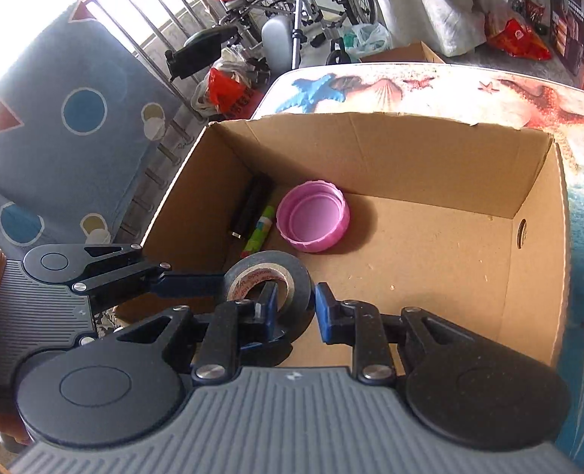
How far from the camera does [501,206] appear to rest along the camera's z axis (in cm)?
20.6

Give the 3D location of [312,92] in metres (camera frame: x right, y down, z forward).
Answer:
(0.033, -0.235, 0.418)

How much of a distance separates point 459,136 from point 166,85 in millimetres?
1514

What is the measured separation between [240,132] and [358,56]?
1048mm

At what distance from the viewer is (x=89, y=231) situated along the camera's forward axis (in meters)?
1.037

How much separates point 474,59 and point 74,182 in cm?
181.7

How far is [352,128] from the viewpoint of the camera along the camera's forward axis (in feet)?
0.694

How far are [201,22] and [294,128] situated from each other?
5.484 ft

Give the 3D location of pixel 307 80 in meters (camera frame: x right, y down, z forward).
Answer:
(0.026, -0.271, 0.437)

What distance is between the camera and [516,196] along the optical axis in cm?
18.2

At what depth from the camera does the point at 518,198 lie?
183 mm

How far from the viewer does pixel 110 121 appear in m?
1.012

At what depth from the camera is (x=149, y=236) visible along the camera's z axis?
0.799 ft

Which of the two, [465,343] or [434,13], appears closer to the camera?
[465,343]

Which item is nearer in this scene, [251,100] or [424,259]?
[424,259]

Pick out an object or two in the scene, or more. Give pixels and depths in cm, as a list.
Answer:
- blue patterned cloth (64, 124): 82.5 cm
- black tape roll (301, 296): 14.9 cm
- green tube (260, 232): 31.9 cm
- black cylinder (250, 209): 33.7 cm
- pink lid (312, 220): 30.9 cm
- open cardboard box (535, 256): 14.2 cm

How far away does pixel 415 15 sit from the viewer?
2.645ft

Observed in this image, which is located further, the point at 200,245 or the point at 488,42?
the point at 488,42
